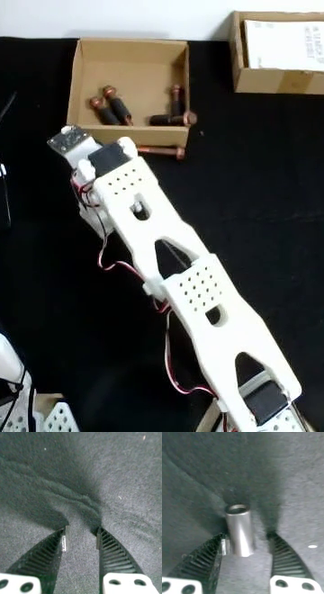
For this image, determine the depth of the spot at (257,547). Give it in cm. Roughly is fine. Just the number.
12

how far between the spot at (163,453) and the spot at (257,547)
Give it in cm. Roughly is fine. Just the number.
9

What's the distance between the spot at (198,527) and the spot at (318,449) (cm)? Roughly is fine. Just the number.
9

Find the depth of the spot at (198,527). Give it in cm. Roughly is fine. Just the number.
11

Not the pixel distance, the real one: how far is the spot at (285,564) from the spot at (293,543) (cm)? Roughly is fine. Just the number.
3

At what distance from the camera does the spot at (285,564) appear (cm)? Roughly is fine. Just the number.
9

